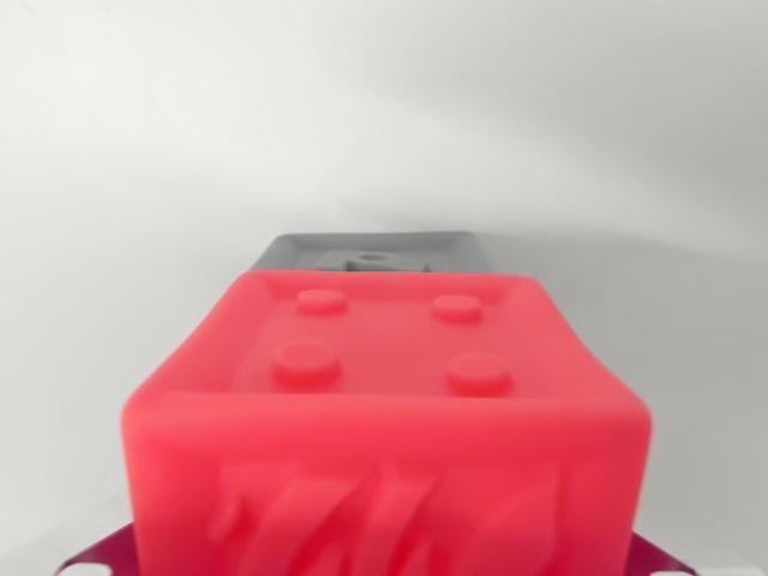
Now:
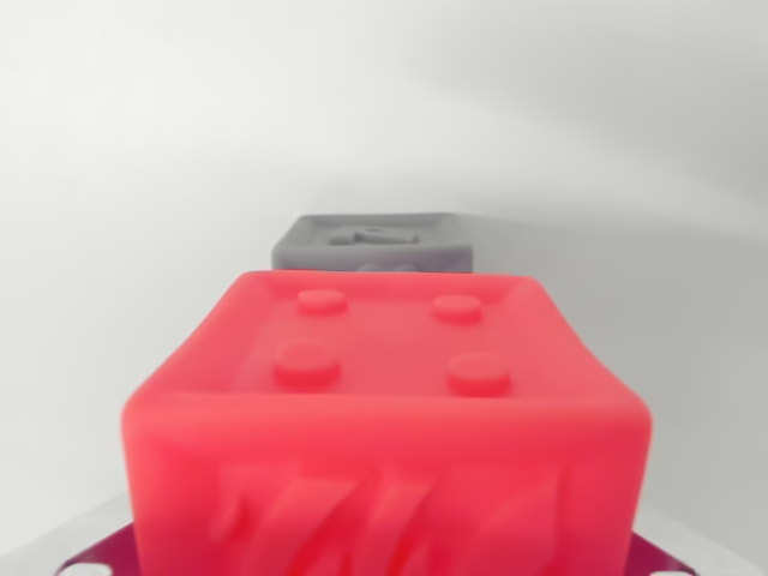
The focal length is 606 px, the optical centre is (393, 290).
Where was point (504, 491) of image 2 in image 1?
moved
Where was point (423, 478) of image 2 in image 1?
moved
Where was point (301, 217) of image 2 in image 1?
[281, 237]
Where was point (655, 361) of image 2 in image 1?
[723, 415]
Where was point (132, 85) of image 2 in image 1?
[58, 69]
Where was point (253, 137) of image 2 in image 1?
[216, 135]
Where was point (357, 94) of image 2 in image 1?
[348, 79]
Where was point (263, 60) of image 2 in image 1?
[227, 35]
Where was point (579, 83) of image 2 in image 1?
[636, 65]
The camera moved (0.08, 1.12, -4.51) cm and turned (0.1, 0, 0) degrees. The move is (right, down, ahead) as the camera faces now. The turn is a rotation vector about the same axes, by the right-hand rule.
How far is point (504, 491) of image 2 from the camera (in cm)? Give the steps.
Match in image 1: it moved, so can't triangulate
Depth by eye ≈ 6.9 cm
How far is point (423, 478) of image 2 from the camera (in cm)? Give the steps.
Match in image 1: it moved, so can't triangulate
Depth by eye ≈ 6.8 cm
